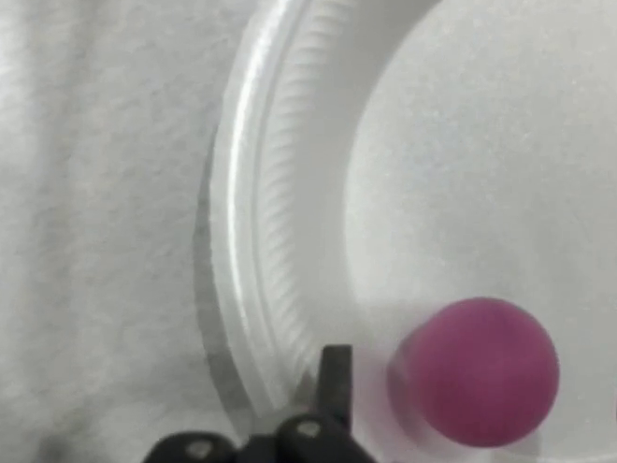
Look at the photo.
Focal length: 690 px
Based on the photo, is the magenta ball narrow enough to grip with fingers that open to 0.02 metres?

No.

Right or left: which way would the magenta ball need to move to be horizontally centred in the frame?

left

